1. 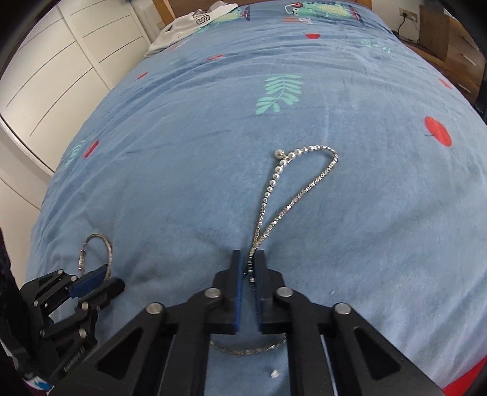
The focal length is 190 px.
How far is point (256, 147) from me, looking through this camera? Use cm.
15.2 cm.

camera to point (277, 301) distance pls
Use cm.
7.6 cm.

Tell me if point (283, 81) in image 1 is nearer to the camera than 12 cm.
No.

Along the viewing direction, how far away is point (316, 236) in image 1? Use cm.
11.0 cm.

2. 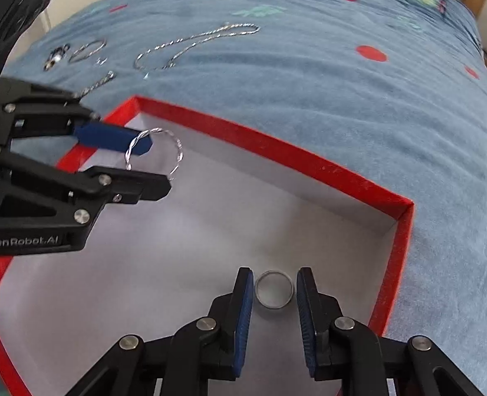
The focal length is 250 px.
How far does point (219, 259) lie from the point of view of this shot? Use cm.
13.4 cm.

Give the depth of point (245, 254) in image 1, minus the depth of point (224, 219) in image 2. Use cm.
-3.0 cm.

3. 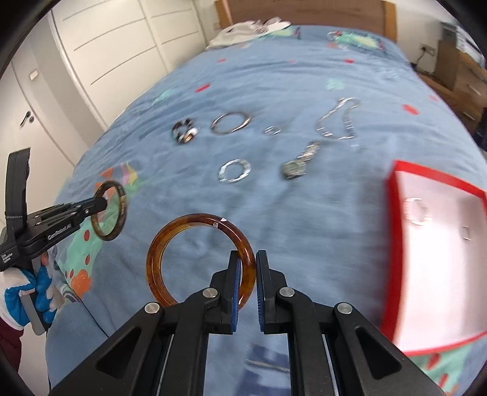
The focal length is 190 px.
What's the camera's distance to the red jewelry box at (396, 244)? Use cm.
13.9 cm.

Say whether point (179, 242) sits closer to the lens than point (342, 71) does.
Yes.

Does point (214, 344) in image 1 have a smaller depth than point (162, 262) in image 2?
Yes.

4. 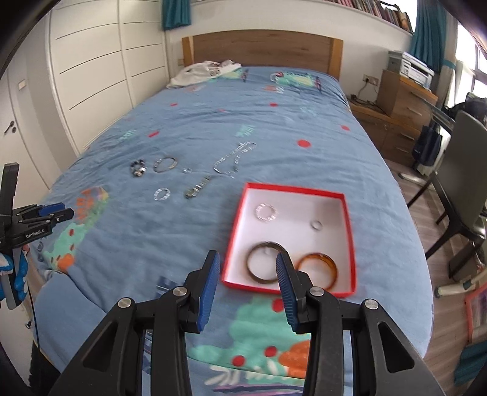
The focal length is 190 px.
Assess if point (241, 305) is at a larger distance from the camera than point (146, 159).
No.

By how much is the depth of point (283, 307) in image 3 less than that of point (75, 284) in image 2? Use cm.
5.5 cm.

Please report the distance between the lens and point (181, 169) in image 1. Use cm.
16.0 cm.

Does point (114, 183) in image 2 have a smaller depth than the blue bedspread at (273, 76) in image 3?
Yes.

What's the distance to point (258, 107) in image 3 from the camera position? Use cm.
31.9 cm.

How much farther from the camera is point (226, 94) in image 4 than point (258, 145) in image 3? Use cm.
67.4 cm.

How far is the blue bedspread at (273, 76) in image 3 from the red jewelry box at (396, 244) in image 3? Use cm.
47.5 cm.

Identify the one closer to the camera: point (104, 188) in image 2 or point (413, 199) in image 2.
Point (104, 188) in image 2.

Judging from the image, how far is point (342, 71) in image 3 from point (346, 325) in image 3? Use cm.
63.0 cm.

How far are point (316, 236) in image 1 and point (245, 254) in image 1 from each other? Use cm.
4.5 cm.

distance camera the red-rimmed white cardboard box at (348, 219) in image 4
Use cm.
31.2 cm.

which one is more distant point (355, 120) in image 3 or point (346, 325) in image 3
Point (355, 120) in image 3.

